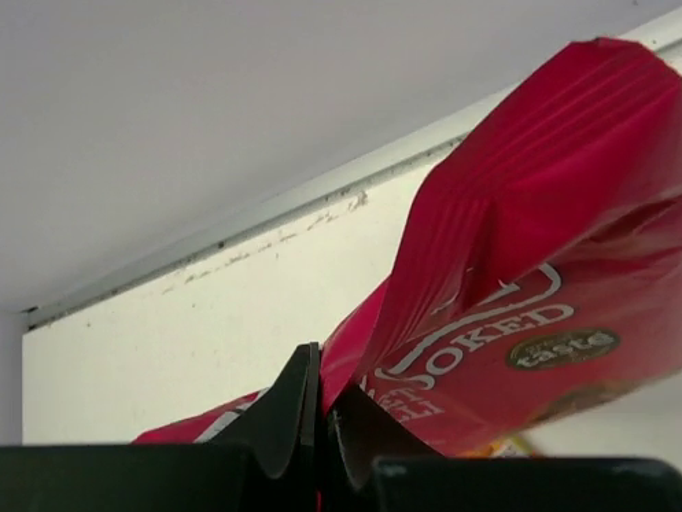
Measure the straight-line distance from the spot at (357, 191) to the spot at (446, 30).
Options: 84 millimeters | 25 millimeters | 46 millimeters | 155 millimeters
155 millimeters
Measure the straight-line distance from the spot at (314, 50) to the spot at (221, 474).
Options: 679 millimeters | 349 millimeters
349 millimeters
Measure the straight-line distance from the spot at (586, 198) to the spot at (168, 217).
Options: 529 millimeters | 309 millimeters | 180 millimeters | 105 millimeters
529 millimeters
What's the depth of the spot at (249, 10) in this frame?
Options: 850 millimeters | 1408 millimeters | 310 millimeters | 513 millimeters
310 millimeters
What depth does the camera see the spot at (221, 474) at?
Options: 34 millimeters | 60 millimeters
34 millimeters
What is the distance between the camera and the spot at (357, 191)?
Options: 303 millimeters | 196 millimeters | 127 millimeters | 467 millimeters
467 millimeters
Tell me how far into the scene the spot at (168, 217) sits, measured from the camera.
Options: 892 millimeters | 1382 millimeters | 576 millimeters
576 millimeters
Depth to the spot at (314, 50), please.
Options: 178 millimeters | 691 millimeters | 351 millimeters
351 millimeters
